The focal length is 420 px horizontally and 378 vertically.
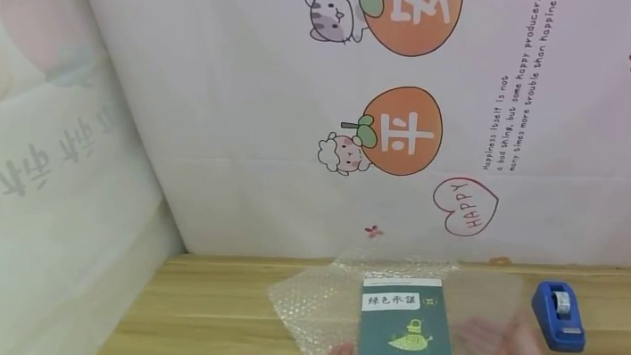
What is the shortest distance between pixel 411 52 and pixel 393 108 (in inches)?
3.67

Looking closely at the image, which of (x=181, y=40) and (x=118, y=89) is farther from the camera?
(x=118, y=89)

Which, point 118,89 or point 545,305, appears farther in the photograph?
point 118,89

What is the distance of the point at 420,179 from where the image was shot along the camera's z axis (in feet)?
2.23

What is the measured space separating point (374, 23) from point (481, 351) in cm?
53.0

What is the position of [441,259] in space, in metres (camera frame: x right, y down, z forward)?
(0.235, 0.171, 0.766)

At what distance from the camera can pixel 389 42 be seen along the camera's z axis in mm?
569

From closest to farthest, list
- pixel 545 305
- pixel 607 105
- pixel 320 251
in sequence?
pixel 607 105, pixel 545 305, pixel 320 251

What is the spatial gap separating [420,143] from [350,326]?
34.3 cm

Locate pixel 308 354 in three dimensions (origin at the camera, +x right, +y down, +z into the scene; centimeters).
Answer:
(-1.0, 28.9, 62.3)

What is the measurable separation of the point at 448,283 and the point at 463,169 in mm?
235

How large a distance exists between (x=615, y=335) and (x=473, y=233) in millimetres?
286

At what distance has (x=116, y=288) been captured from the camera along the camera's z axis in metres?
0.71

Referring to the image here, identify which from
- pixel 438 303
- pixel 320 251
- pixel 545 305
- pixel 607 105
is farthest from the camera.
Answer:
pixel 320 251

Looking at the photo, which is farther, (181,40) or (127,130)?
(127,130)

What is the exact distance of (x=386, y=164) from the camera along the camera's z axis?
0.67m

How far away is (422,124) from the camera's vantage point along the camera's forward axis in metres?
0.62

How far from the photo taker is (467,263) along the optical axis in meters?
0.77

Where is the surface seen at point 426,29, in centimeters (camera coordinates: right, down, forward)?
(14.6, -21.6, 54.8)

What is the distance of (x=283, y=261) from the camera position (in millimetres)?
812

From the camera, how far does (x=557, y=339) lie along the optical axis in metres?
0.57

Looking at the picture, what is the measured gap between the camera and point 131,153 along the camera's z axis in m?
0.76

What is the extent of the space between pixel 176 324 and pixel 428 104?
1.787 ft
